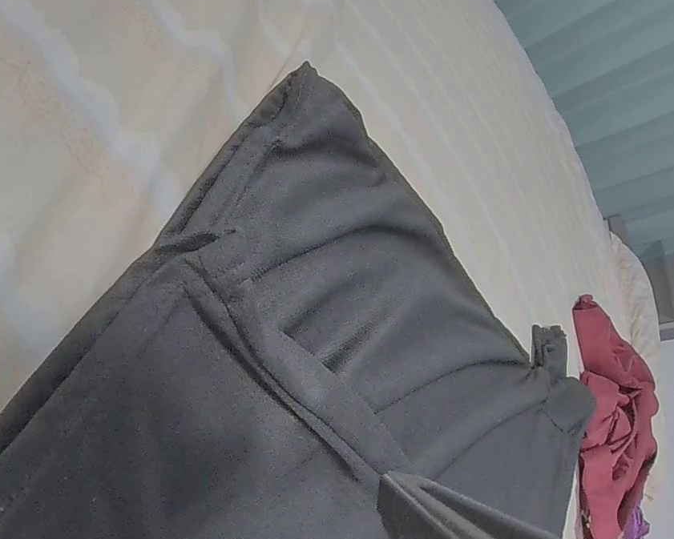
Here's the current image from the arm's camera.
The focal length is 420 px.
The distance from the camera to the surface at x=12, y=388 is 0.103 m.
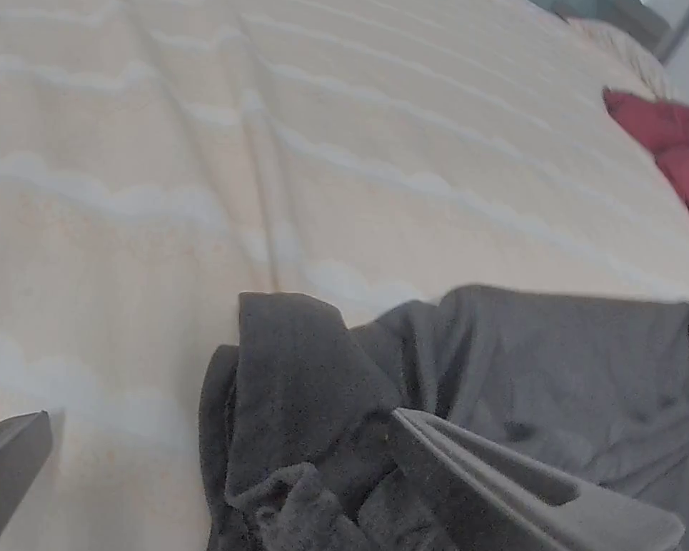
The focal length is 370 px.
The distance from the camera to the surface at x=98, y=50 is 0.169 m.
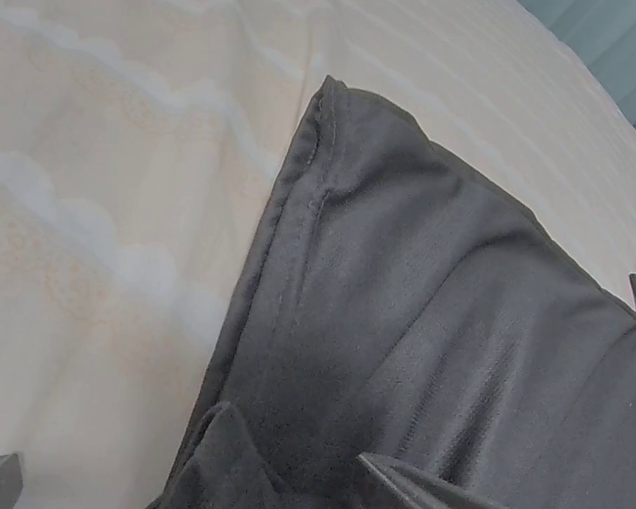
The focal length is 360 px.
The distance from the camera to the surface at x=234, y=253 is 0.125 m.
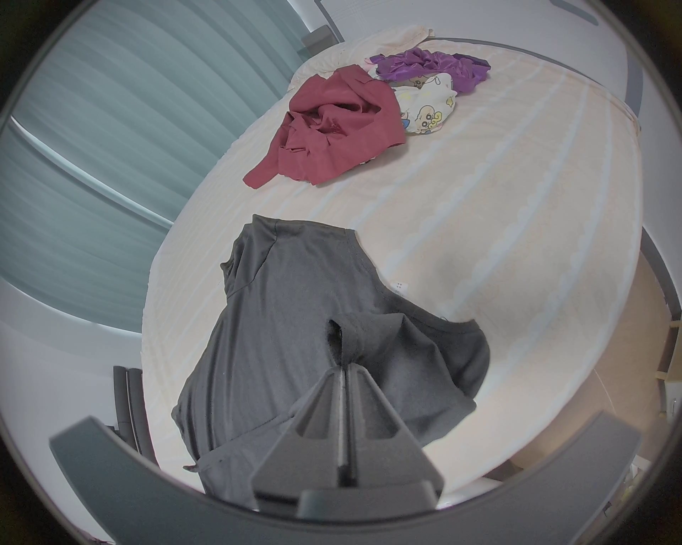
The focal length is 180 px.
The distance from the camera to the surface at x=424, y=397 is 0.127 m.
